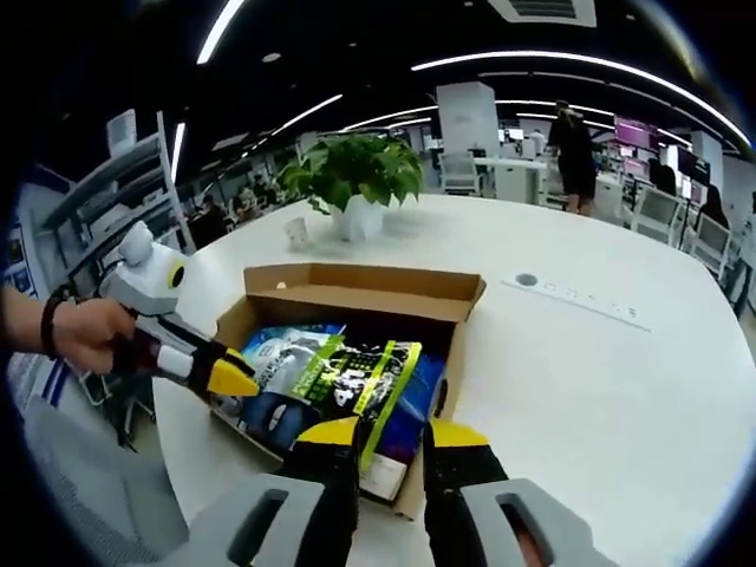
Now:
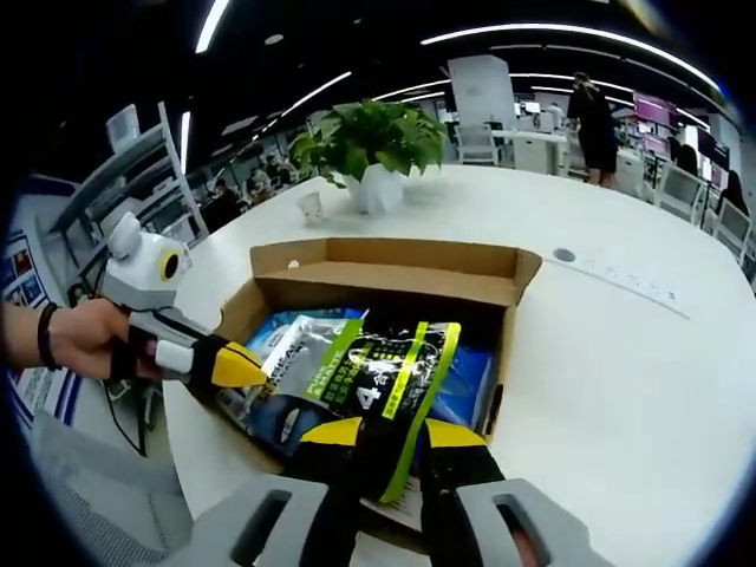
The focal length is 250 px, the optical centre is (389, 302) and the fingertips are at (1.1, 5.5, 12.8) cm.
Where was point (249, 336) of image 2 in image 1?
[242, 346]
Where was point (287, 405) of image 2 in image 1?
[275, 402]
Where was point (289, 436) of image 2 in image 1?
[277, 426]
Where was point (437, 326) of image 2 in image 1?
[402, 344]
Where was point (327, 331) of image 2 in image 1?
[312, 343]
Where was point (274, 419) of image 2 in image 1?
[264, 412]
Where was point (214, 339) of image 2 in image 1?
[213, 346]
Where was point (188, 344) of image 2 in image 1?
[188, 351]
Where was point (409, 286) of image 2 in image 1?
[379, 307]
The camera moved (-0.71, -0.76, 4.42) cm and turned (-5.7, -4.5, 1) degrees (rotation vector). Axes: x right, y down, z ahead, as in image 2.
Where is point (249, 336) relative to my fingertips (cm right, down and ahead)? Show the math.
In image 1: (242, 346)
Lens distortion: too large to triangulate
Depth by eye ~ 28.2 cm
Right of the camera ~ -17.8 cm
Down from the camera ~ 4.3 cm
Offset = (right, down, depth) - fingertips = (-17.8, 4.3, 28.2) - (1.1, 5.5, 12.8) = (-18.9, -1.2, 15.4) cm
Between the fingers? no
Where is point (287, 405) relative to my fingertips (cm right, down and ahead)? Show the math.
In image 1: (275, 402)
Lens distortion: large, but it has little effect on this depth
Corrected for the turn = (275, 402) rotated by (5.7, 4.5, -1) degrees = (303, 373)
Disparity in y = 373 - 405 = -32 px
Pixels from centre = 373 - 302 = 71 px
Depth = (focal length * move down - pixels from centre * move ahead) / disparity = (250 * (-0.76) - 71 * 4.42) / (-32) = (-190 - 313.82) / (-32) = -503.82 / (-32) = 15.7 cm
Right of the camera ~ -7.3 cm
Down from the camera ~ 7.4 cm
Offset = (right, down, depth) - fingertips = (-7.3, 7.4, 15.7) - (1.1, 5.5, 12.8) = (-8.4, 1.9, 2.9) cm
Between the fingers? no
